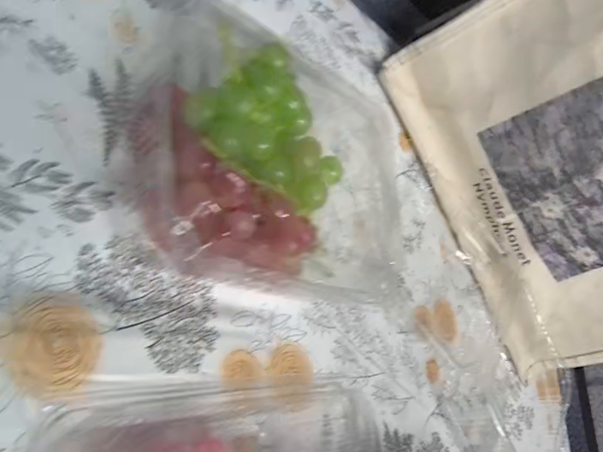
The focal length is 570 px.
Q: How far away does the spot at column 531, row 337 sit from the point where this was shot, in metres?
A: 0.584 metres
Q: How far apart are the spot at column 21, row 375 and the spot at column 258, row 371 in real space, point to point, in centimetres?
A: 13.3 centimetres
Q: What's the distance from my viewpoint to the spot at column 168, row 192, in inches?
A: 11.4 inches
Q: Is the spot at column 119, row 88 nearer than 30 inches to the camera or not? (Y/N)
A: Y
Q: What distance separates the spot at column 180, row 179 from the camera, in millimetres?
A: 286 millimetres
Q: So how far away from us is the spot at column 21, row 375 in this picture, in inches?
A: 9.5 inches
